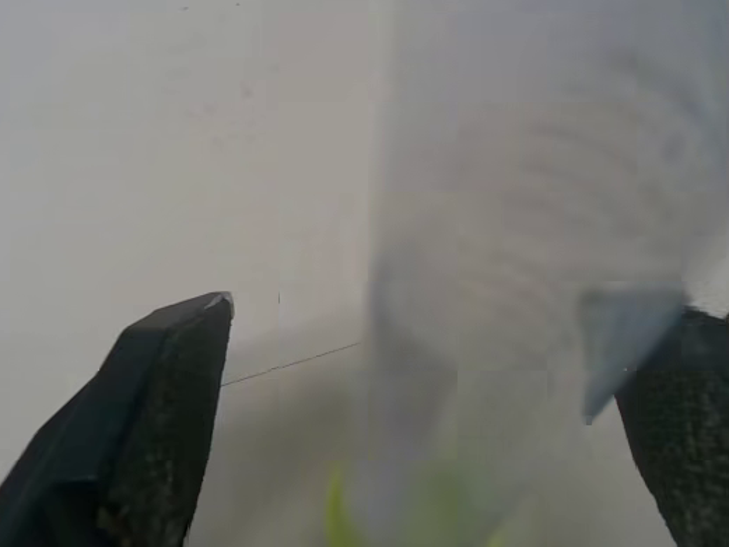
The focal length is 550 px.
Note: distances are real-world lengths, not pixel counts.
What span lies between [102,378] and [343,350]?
0.078 m

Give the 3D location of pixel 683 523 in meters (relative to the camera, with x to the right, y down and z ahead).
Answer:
(0.044, 0.035, 0.075)

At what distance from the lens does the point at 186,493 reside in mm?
76

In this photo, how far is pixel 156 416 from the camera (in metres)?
0.068

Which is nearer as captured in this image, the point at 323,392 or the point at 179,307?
the point at 179,307

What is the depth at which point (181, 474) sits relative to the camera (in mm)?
75

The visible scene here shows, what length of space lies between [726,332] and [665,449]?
1.9 cm

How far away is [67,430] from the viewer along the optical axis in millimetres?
62

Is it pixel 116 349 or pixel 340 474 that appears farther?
pixel 340 474

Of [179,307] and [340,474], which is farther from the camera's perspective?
[340,474]

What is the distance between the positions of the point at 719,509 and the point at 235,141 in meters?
0.175

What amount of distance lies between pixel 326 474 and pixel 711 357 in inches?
2.97

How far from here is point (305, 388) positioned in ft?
0.429

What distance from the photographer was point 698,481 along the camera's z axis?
0.071 m

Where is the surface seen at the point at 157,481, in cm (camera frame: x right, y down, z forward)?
(-2.5, 2.6, 6.8)

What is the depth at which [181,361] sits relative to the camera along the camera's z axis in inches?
2.99

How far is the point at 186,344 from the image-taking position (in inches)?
3.09

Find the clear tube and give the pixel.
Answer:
[535,203]
